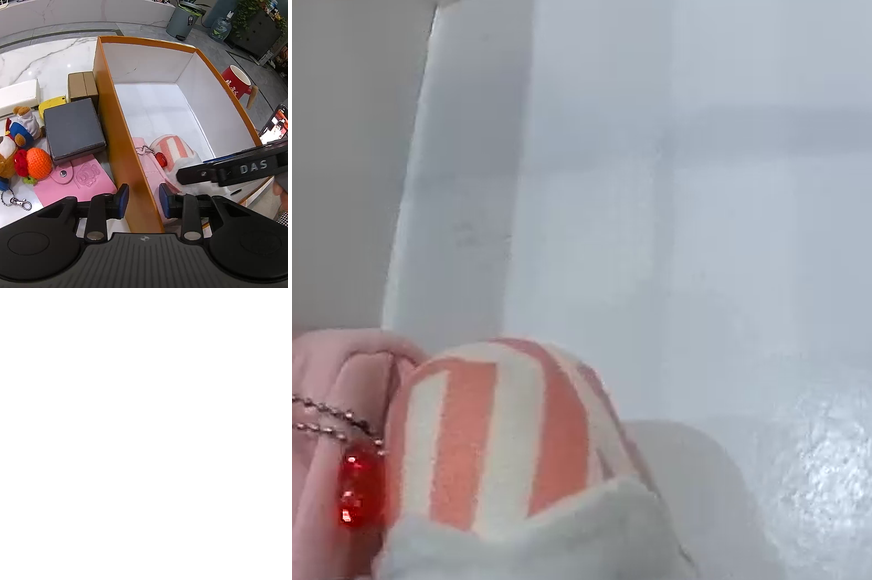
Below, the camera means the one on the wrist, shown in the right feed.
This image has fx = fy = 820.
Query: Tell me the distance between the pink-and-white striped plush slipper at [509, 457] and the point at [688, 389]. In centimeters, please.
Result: 10 cm
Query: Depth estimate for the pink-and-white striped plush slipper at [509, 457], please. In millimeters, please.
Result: 131 mm
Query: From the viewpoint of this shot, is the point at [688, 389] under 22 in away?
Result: yes
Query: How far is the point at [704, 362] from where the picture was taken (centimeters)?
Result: 23 cm
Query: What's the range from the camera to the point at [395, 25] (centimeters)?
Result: 28 cm
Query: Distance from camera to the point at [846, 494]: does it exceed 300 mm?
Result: no
